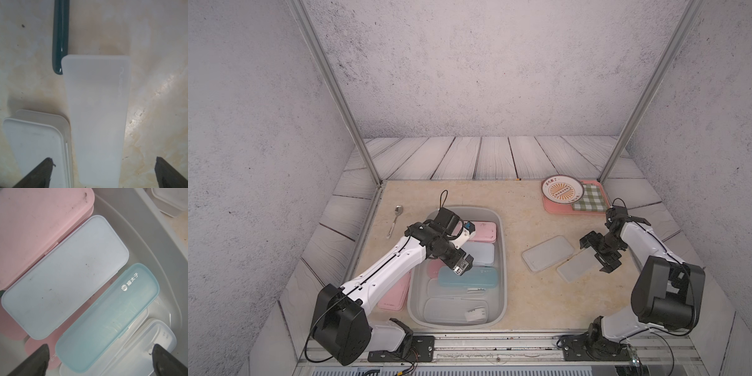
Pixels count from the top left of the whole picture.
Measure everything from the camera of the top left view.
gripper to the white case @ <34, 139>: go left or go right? left
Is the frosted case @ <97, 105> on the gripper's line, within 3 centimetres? yep
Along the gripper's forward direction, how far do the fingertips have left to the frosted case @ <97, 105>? approx. 6.4 centimetres
